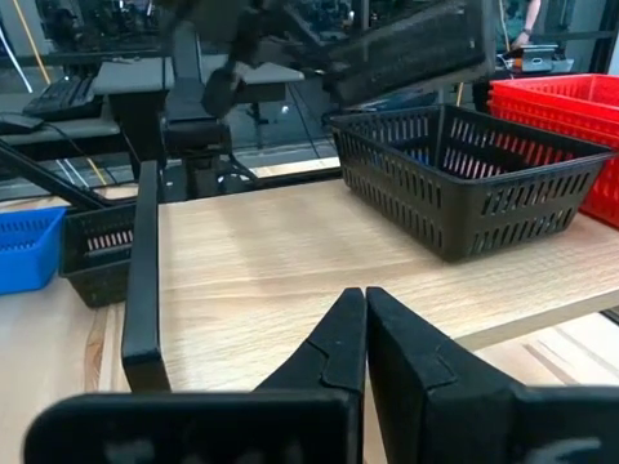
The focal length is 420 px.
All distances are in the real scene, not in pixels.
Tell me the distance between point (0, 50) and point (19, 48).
4.9 inches.
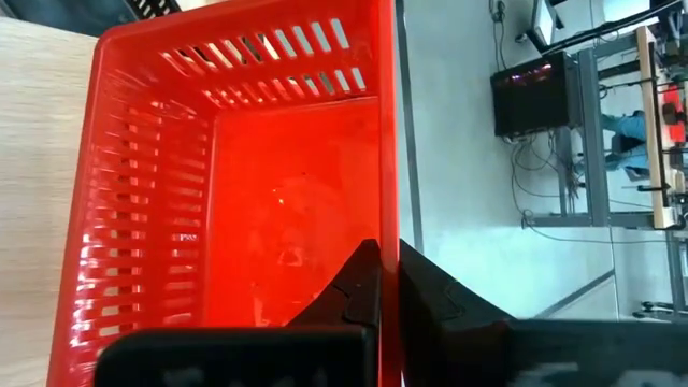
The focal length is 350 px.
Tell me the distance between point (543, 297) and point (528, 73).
59.0 inches.
